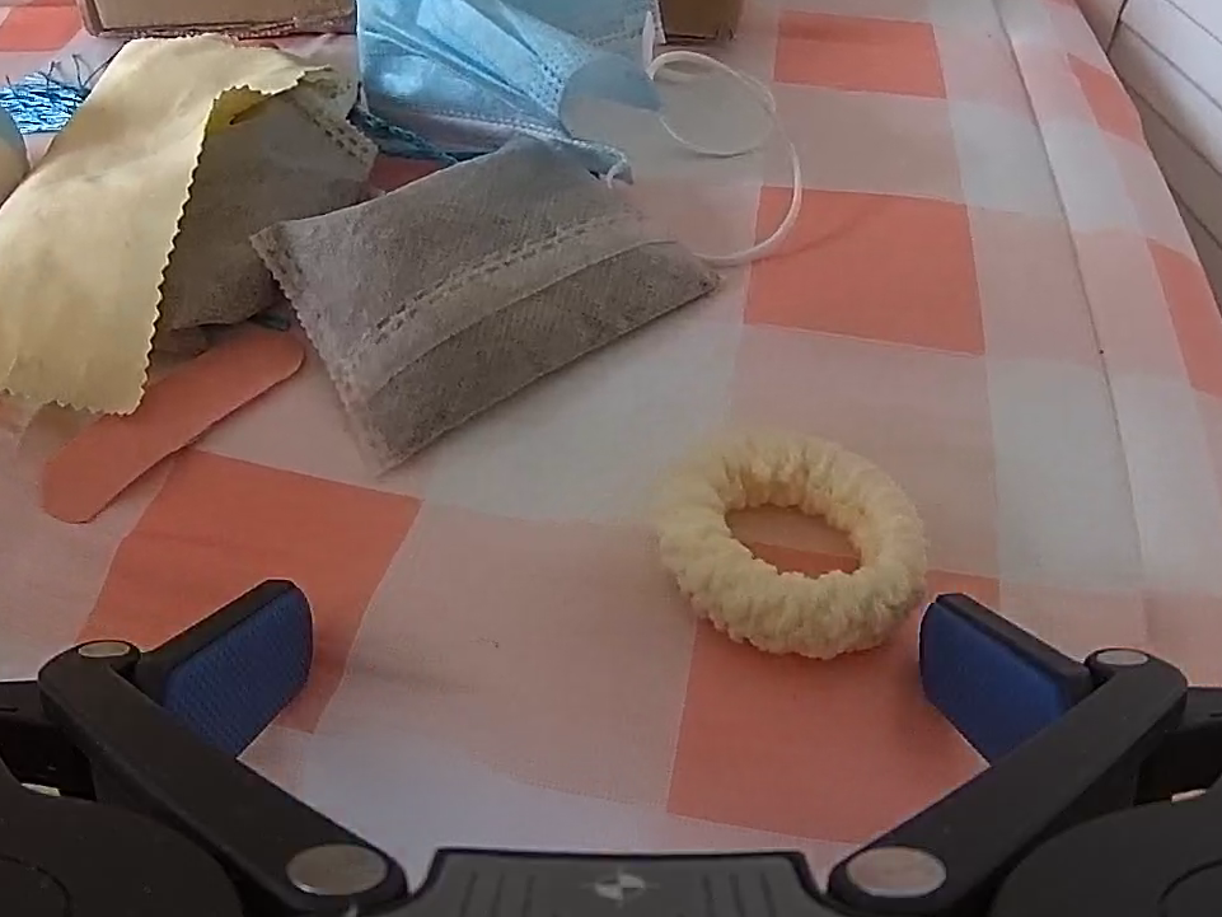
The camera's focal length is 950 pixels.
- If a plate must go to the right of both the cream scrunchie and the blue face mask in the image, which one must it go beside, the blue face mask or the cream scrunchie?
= the cream scrunchie
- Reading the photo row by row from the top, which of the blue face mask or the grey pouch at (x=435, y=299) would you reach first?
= the blue face mask
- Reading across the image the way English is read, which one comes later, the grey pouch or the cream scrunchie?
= the cream scrunchie
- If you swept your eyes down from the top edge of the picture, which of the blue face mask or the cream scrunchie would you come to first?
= the blue face mask
